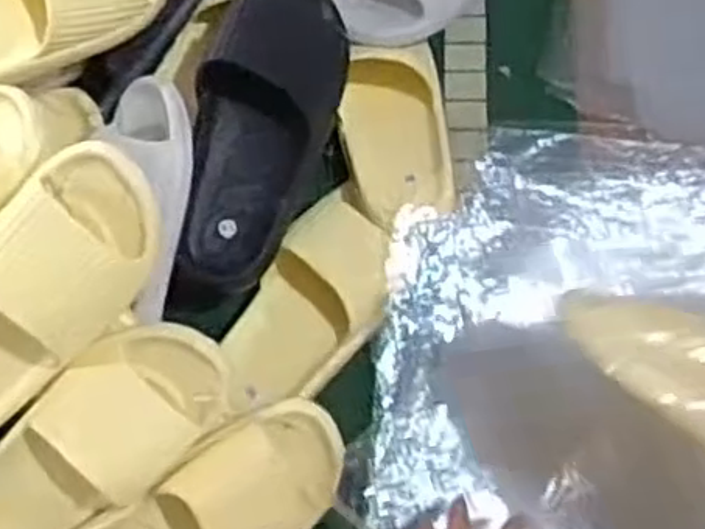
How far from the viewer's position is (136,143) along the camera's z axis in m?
0.71

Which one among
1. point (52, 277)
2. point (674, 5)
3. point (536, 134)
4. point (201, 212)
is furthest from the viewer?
point (674, 5)

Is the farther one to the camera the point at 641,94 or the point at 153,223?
the point at 641,94

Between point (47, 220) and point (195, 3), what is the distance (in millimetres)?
260

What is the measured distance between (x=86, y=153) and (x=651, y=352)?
0.38 m

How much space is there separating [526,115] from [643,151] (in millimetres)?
103

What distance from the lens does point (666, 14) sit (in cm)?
116.5

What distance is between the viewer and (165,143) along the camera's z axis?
710mm

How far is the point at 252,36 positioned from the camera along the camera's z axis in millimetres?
756

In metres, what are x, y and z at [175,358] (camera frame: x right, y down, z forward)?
(-0.126, 0.066, 0.686)

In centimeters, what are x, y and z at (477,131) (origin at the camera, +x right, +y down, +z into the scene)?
(10.9, -11.7, 84.6)

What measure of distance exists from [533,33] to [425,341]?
11.88 inches

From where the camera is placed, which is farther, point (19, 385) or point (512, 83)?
point (512, 83)

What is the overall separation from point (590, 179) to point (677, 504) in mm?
267

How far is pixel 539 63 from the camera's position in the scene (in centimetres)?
84.6

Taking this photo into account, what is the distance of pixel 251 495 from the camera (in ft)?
2.25

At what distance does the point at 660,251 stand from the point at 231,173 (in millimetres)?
349

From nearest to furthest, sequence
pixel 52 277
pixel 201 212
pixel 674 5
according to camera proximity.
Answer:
1. pixel 52 277
2. pixel 201 212
3. pixel 674 5

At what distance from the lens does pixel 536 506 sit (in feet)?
2.24

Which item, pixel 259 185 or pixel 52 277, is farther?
pixel 259 185

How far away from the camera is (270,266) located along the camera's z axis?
76.6 cm

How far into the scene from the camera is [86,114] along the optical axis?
2.525 feet

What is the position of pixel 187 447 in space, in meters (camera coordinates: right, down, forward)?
(-0.116, 0.128, 0.680)
